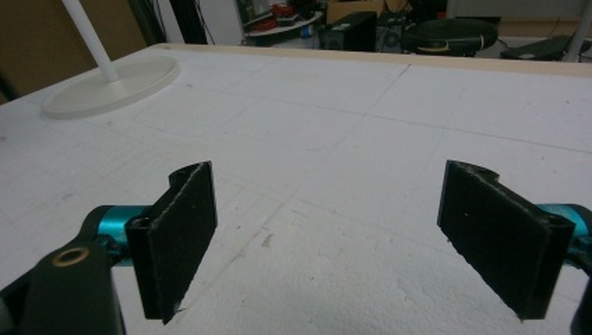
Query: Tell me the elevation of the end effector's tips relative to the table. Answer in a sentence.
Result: The drop is 7.2 centimetres.
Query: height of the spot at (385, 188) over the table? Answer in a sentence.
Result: Its height is 0.0 centimetres.
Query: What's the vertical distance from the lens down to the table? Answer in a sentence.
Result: The camera is at 14.6 centimetres.
